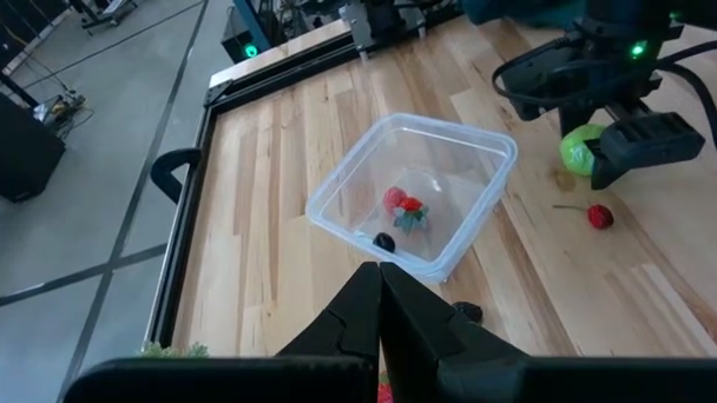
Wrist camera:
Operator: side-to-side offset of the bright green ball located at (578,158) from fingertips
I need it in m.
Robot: right: 0.208 m
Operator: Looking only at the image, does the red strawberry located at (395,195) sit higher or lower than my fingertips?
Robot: higher
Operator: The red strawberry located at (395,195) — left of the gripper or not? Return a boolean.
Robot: false
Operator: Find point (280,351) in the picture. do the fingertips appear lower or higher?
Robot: higher
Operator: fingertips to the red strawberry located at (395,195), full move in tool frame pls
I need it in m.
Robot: right: 0.042 m / down: 0.073 m / forward: 0.329 m
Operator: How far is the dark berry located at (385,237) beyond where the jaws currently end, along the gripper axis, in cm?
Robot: 27.4 cm
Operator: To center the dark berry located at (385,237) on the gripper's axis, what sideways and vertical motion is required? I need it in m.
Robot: right: 0.026 m / down: 0.103 m
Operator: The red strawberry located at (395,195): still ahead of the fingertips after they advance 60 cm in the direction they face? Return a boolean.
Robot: false
